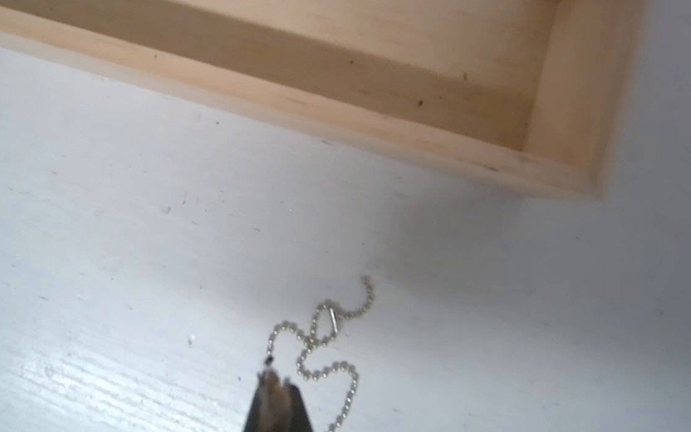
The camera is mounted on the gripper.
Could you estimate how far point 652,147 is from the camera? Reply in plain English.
Looks like 168 millimetres.

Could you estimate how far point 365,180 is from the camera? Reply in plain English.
Looks like 155 millimetres.

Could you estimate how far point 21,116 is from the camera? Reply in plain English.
Looks like 136 millimetres.

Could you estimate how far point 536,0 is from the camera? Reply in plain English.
Looks like 157 millimetres.

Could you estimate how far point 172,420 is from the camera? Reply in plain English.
Looks like 151 millimetres.

